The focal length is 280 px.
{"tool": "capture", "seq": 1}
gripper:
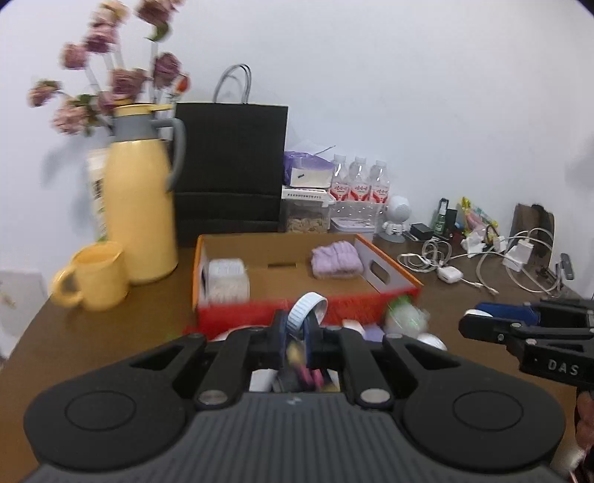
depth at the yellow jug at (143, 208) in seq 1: 40.1 cm.
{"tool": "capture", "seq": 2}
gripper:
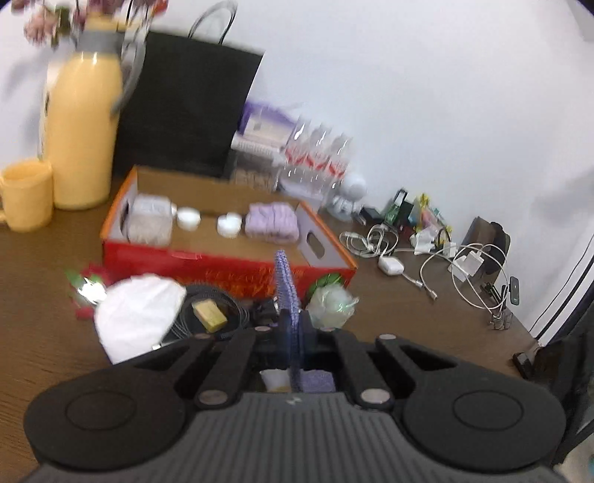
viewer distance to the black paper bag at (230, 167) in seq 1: 56.4 cm.
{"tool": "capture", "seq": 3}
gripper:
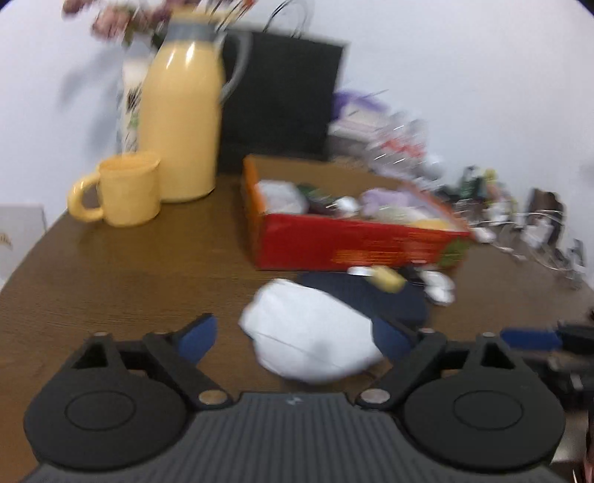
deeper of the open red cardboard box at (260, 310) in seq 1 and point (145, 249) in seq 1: Point (145, 249) in seq 1.
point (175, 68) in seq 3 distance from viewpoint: 30.2 cm.
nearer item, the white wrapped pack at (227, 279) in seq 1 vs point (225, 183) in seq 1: The white wrapped pack at (227, 279) in seq 1.
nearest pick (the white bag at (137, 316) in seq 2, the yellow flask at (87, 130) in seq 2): The white bag.
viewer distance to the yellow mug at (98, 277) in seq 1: 33.9 cm.
